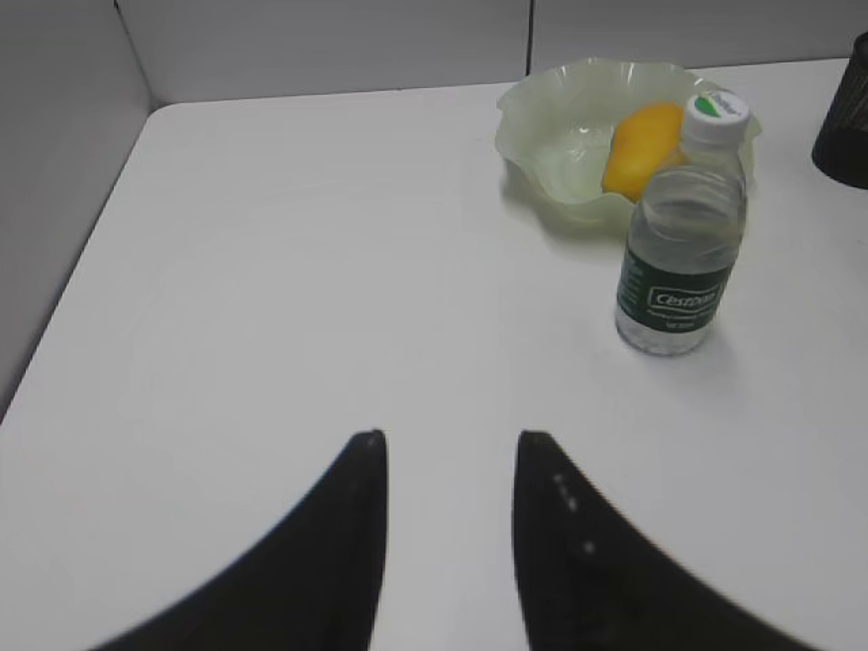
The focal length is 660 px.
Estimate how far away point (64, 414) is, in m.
0.43
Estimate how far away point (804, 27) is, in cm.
67.5
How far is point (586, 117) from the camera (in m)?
0.61
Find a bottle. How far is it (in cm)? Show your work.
Location: (692, 209)
Edges: (636, 205), (741, 240)
Size in the image = sqrt((741 - 636)^2 + (240 - 205)^2) = 111 px
Physical size ≈ 6.0 cm
Depth = focal length * physical size / size in the image = 660 * 6.0 / 111 = 35.7 cm
